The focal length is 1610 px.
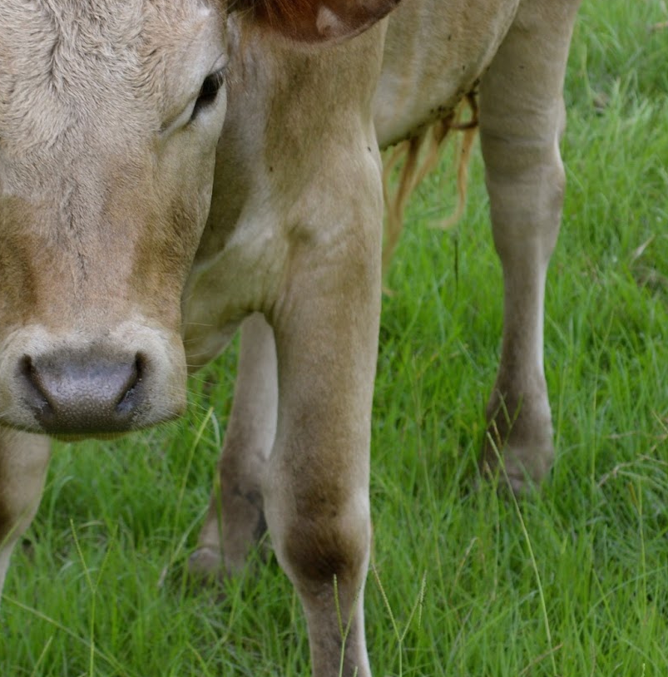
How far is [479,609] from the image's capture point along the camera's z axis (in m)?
3.13

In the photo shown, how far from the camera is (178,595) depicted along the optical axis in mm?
3326

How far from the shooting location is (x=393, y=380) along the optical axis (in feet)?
12.8

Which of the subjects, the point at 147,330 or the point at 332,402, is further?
the point at 332,402

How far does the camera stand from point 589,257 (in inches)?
170

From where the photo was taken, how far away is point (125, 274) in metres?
2.14

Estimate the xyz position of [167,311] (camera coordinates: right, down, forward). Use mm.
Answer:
(-234, -38, 2254)

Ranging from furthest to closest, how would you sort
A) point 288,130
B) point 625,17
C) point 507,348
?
point 625,17
point 507,348
point 288,130

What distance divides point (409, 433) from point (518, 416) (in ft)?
0.88

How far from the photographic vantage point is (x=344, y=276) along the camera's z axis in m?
2.78

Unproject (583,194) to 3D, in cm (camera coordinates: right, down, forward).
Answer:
(69, -40, 452)

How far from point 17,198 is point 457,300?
2209 millimetres

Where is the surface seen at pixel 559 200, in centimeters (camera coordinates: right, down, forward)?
(55, -34, 399)

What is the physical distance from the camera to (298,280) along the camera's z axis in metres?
2.76

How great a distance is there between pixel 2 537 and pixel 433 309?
148cm

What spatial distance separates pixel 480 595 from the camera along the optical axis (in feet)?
10.5

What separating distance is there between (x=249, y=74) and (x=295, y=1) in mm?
174

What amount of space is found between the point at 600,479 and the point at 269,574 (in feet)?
2.54

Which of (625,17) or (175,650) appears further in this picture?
(625,17)

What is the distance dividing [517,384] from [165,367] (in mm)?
1803

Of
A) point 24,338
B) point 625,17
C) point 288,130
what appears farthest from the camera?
point 625,17

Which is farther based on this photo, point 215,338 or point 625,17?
point 625,17

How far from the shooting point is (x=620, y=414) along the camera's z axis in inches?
149
